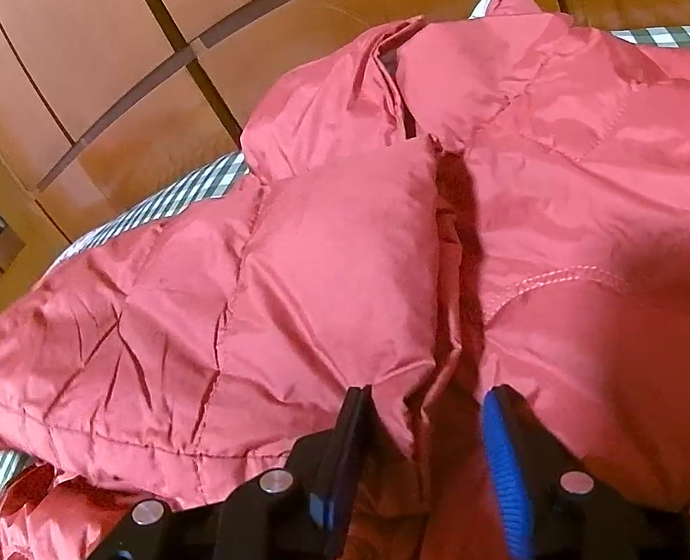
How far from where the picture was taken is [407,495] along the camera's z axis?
93mm

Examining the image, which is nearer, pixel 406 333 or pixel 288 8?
pixel 406 333

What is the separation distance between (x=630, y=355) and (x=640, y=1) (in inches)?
12.51

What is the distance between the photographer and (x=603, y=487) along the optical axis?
0.059 meters

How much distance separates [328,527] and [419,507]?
34 millimetres

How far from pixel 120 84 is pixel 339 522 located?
0.590 m

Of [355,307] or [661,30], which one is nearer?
[355,307]

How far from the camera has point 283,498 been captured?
6.9 centimetres

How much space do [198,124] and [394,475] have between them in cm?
52.0

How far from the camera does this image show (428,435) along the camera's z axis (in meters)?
0.098

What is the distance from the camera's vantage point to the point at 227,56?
1.382 feet

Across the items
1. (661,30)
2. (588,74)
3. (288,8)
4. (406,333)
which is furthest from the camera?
(288,8)

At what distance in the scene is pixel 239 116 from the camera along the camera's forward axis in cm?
48.1

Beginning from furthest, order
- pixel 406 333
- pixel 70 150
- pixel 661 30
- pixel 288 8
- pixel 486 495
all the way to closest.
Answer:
pixel 70 150 → pixel 288 8 → pixel 661 30 → pixel 406 333 → pixel 486 495

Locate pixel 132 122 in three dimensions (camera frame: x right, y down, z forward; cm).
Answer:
(-30.6, -22.0, 53.3)

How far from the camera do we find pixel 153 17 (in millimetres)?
389

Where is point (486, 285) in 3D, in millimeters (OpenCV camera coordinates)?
(42, 1, 125)

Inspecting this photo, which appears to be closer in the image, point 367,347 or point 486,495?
point 486,495

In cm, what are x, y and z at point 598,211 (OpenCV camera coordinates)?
(7.3, -2.1, 11.1)

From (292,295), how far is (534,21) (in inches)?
6.20

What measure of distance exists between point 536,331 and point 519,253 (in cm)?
2.9

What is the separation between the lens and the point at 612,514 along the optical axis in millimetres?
53

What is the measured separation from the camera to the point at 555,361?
0.097 metres
